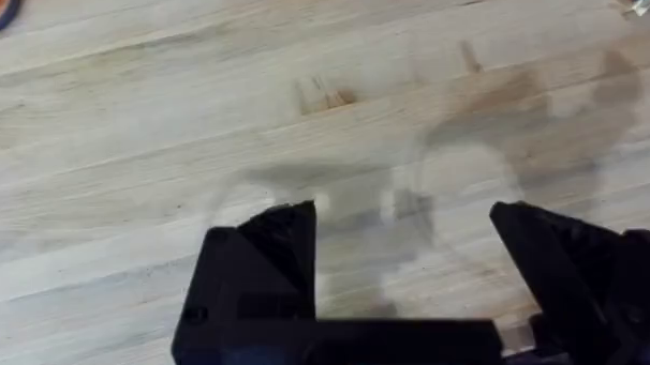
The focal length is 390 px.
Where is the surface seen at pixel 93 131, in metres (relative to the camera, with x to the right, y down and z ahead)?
(-0.291, -0.065, 0.484)

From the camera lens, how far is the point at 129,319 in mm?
480

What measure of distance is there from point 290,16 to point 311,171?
0.658 feet

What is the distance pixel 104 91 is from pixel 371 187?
1.177 ft

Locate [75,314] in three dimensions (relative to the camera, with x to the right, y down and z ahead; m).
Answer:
(-0.310, 0.164, 0.478)

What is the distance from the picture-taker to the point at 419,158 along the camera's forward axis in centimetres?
50.1

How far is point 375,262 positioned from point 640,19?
466 mm

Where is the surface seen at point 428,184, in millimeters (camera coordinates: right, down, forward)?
(132, 3, 501)

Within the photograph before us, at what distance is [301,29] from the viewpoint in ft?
1.635

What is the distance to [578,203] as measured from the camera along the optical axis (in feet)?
1.667

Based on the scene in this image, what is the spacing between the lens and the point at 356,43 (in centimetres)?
50.1

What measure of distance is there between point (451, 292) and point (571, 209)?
0.616 ft

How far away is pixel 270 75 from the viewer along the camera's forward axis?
495 mm

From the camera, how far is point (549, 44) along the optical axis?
0.511m

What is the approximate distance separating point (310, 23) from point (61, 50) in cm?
31.7

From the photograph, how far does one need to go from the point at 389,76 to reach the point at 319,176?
0.514ft

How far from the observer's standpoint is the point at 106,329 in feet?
1.571

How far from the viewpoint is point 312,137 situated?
496 millimetres
